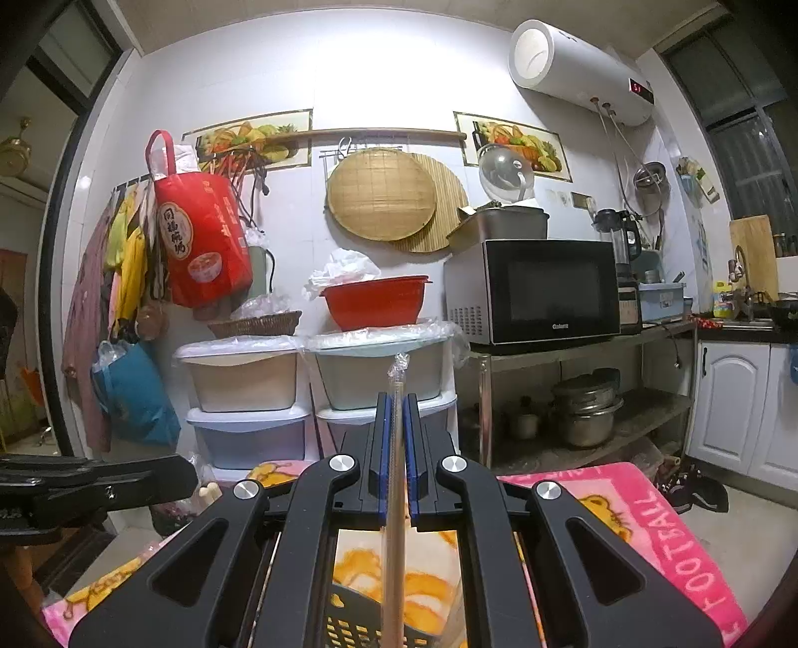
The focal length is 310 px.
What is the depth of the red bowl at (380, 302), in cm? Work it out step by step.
Physical size ≈ 24.0 cm
Edge pixels: (328, 309), (423, 298)
Apparent size = √((423 − 328)² + (309 − 298)²) = 96 px
Depth = focal length × physical size ÷ apparent size = 310 × 24.0 ÷ 96 = 77.5 cm
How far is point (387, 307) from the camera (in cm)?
72.1
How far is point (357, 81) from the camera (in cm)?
99.3
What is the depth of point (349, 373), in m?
0.670
